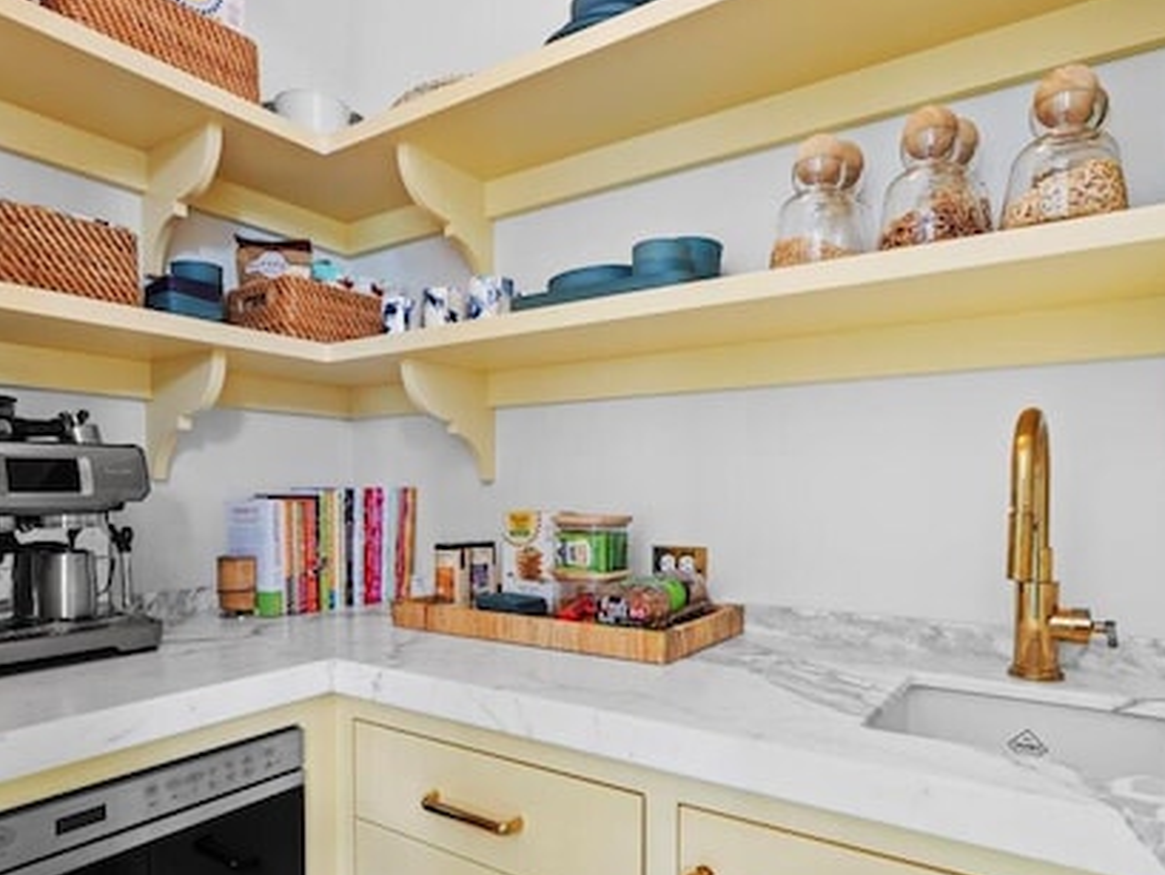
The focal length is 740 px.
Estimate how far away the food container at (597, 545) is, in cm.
135.9
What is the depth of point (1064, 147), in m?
0.939
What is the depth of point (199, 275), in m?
1.477
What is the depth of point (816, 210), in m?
1.162
